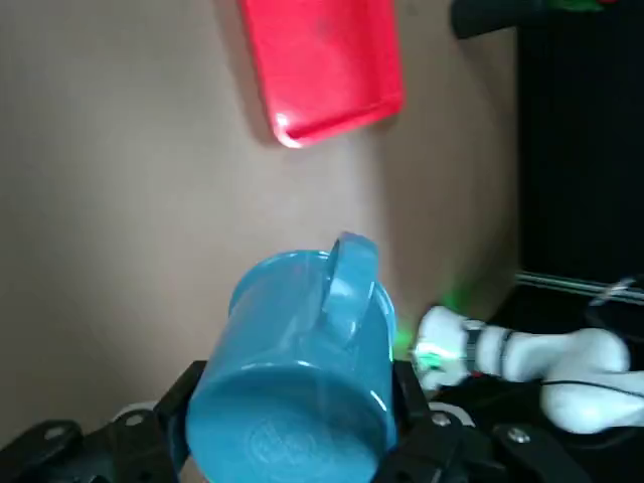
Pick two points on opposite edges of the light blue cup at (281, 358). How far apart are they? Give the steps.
Real span ≈ 5.9 cm
Edges: (210, 358), (390, 358)
Span in the image = 390 - 210 = 180 px
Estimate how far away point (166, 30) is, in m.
0.45
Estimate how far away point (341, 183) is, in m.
0.70
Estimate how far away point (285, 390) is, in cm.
10.8
